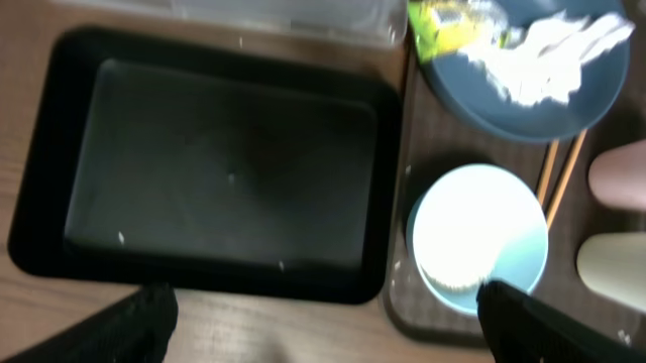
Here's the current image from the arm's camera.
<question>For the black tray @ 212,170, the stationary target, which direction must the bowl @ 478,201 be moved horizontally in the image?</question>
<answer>left</answer>
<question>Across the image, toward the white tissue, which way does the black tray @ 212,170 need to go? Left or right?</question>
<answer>right</answer>
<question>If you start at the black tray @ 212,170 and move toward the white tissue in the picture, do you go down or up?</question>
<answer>up</answer>
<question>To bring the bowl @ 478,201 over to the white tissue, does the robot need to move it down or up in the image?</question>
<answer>up</answer>
